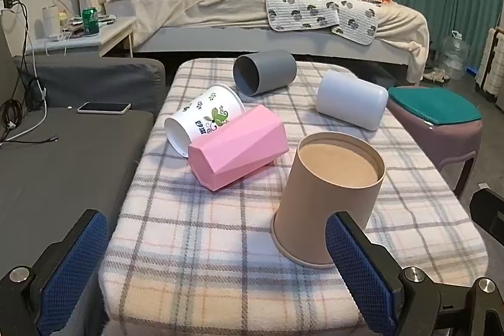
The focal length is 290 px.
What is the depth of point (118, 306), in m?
0.19
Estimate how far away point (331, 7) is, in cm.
142.2
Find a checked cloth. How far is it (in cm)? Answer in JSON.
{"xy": [211, 315], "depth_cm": 18.7}
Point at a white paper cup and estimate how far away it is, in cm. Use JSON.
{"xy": [220, 104], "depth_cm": 34.7}
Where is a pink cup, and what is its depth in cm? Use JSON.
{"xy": [251, 141], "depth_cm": 29.5}
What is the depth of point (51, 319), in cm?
5.8
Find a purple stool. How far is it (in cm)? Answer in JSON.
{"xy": [455, 143], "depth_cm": 52.0}
